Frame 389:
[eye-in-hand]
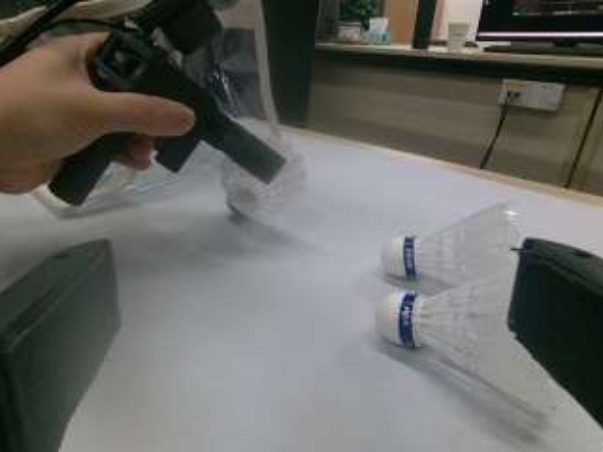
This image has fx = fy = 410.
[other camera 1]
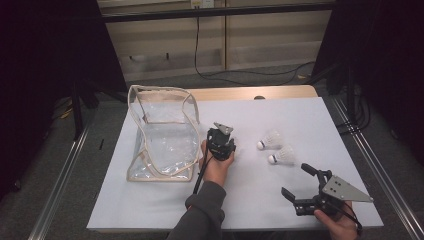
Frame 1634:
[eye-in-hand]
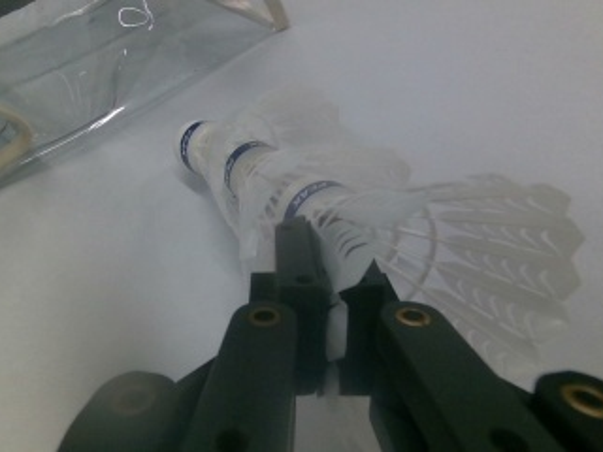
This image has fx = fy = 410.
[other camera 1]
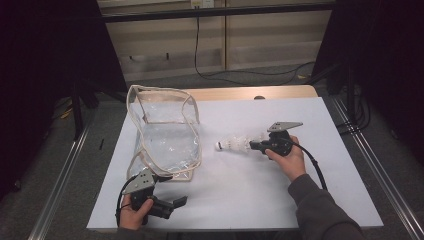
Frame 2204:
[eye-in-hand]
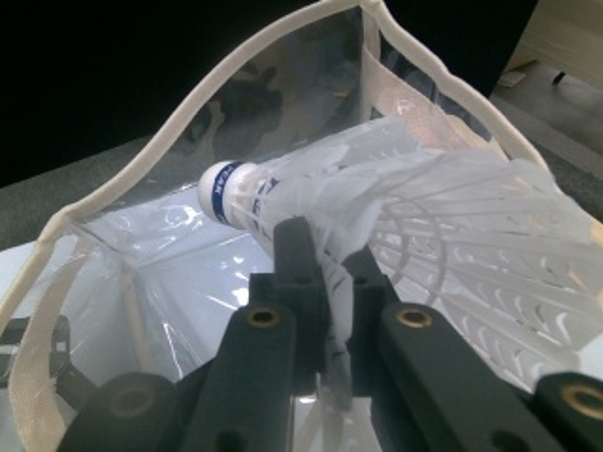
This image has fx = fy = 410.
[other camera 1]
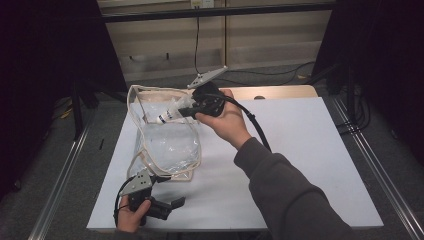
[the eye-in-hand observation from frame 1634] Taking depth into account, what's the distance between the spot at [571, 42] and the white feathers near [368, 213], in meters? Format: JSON {"answer_m": 0.182}
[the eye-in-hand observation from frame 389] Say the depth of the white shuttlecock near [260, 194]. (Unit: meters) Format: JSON {"answer_m": 0.313}
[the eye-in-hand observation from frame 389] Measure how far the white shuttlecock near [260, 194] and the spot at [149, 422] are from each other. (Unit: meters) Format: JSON {"answer_m": 0.185}
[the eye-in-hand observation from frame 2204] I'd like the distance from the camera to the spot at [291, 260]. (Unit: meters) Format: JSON {"answer_m": 0.088}
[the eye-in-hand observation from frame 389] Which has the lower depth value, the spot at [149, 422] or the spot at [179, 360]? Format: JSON {"answer": "spot at [149, 422]"}
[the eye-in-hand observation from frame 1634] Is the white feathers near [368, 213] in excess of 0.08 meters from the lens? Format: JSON {"answer": true}
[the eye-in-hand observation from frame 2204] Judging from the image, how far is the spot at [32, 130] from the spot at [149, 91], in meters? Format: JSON {"answer_m": 0.371}
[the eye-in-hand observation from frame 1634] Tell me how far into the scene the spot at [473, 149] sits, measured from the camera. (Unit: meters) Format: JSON {"answer_m": 0.188}
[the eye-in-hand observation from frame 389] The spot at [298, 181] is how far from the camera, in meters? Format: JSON {"answer_m": 0.318}
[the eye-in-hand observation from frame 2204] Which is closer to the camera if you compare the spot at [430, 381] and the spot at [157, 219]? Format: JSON {"answer": "spot at [430, 381]"}
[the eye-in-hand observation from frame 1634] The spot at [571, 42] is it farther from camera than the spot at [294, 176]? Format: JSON {"answer": true}
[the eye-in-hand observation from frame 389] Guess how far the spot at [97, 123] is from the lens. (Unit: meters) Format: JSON {"answer_m": 0.210}
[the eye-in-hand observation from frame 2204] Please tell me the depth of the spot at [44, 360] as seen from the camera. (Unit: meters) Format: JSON {"answer_m": 0.207}
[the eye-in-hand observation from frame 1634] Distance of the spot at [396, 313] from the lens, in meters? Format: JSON {"answer_m": 0.074}
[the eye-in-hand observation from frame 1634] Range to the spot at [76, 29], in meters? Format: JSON {"answer_m": 0.340}
